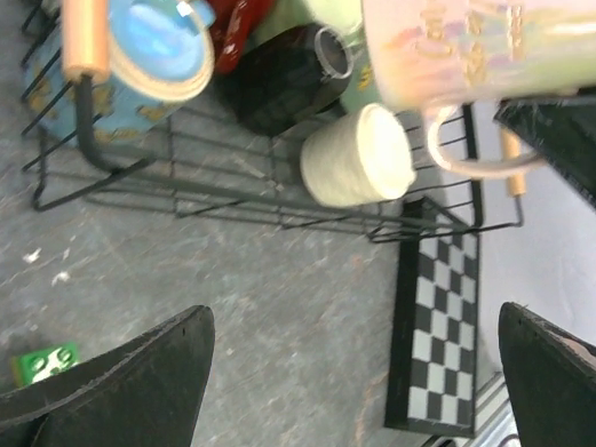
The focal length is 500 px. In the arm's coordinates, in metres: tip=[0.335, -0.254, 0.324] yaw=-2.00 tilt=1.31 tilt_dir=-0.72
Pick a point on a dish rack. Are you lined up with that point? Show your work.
Dish rack: pixel (212, 172)
Where the gripper would land if lowered vertically: (36, 369)
Gap right in the image ≈ 0.117 m
Gap up in the image ≈ 0.193 m
Image right, in the arm's axes = (cos(yaw), sin(yaw)) = (cos(-2.00), sin(-2.00)) = (-0.416, -0.909)
Image up, in the arm's axes = (-sin(yaw), cos(yaw)) = (0.909, -0.416)
Move = gap right · image right + gap up · image up = 0.117 · (-0.416, -0.909) + 0.193 · (0.909, -0.416) = (0.127, -0.187) m
Goal = tip + move = (0.335, -0.254) + (0.127, -0.187) = (0.462, -0.441) m
Distance to move = √(0.127² + (-0.187)²) = 0.226 m
Lined up (within 0.02 m)? 0.226 ≥ 0.02, so no
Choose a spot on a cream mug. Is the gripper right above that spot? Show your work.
Cream mug: pixel (471, 38)
Where the gripper would land if lowered vertically: (36, 369)
Gap right in the image ≈ 0.065 m
Gap up in the image ≈ 0.133 m
Image right, in the arm's axes = (cos(yaw), sin(yaw)) = (cos(-2.00), sin(-2.00)) = (-0.416, -0.909)
Image up, in the arm's axes = (-sin(yaw), cos(yaw)) = (0.909, -0.416)
Move = gap right · image right + gap up · image up = 0.065 · (-0.416, -0.909) + 0.133 · (0.909, -0.416) = (0.094, -0.114) m
Goal = tip + move = (0.335, -0.254) + (0.094, -0.114) = (0.429, -0.368) m
Distance to move = √(0.094² + (-0.114)²) = 0.148 m
Lined up (within 0.02 m)? 0.148 ≥ 0.02, so no
